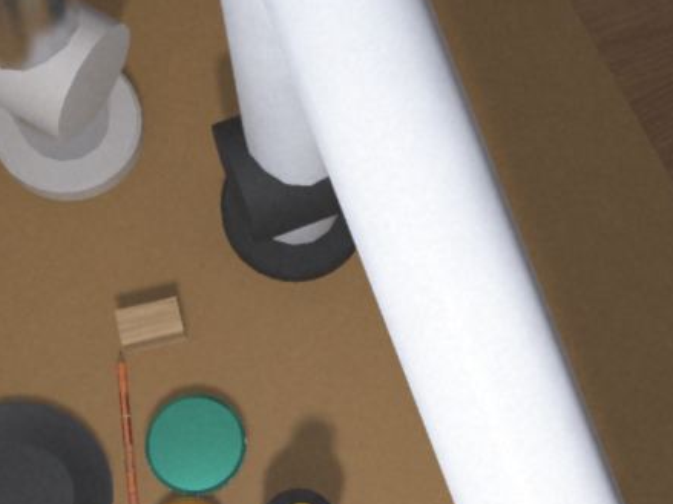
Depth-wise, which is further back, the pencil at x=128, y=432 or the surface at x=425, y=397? pencil at x=128, y=432
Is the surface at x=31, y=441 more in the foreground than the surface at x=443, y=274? no
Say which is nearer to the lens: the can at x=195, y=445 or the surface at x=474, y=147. surface at x=474, y=147
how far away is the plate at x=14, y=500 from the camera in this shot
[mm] 1053
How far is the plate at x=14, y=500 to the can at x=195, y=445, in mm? 160
